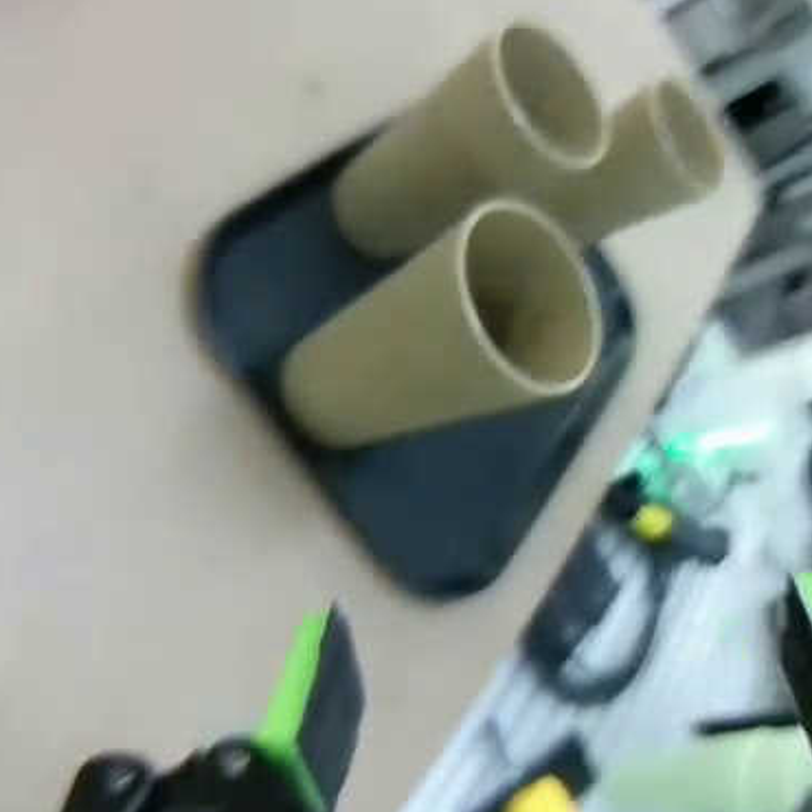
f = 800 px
<question>Would you mind estimating how wide the cups is?
A. 3.7 cm B. 7.6 cm</question>
<answer>B</answer>
